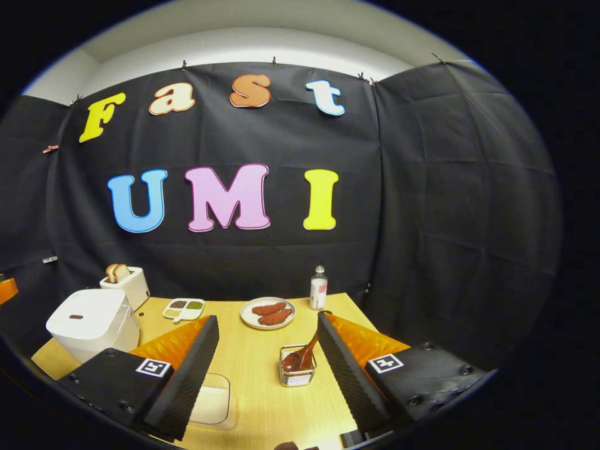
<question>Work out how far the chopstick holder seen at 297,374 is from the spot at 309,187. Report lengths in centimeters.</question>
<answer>81.6 centimeters.</answer>
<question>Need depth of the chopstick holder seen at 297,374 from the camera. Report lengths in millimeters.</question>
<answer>310 millimeters.</answer>
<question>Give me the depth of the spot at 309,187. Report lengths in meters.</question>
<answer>0.914 meters.</answer>
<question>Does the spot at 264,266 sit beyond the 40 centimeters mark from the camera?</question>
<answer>Yes.</answer>
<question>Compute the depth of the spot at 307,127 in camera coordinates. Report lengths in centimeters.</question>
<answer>89.9 centimeters.</answer>
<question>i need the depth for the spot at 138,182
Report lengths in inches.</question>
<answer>25.9 inches.</answer>
